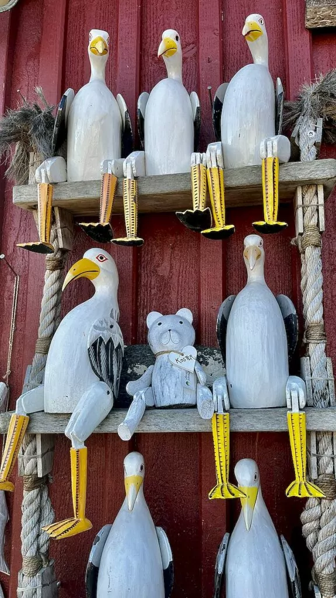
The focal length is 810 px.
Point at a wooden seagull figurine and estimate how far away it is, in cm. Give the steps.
Location: (263, 358)
Edge pixels: (245, 240), (291, 494)
Apparent size = sqrt((291 - 245)^2 + (494 - 240)^2) = 258 px
True size ≈ 44.0 cm
Depth = focal length * true size / apparent size = 810 * 44.0 / 258 = 138.1 cm
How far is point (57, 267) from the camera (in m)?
1.537
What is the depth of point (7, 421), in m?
1.390
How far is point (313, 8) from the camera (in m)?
1.679
